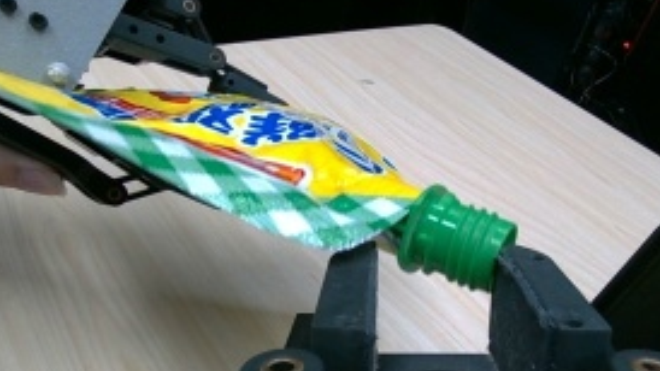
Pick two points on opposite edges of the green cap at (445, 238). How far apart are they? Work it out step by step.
Real size ~ 1.9 cm
Opposite edges: (406, 218), (494, 264)
Apparent size = sqrt((494 - 406)**2 + (264 - 218)**2) = 99 px
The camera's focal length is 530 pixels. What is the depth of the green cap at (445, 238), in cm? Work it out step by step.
Distance from the camera = focal length * real size / apparent size = 530 * 1.9 / 99 = 10.2 cm
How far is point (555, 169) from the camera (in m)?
0.478
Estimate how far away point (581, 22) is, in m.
1.527
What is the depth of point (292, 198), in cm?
11.8
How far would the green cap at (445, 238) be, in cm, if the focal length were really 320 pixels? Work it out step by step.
Distance from the camera = focal length * real size / apparent size = 320 * 1.9 / 99 = 6.1 cm
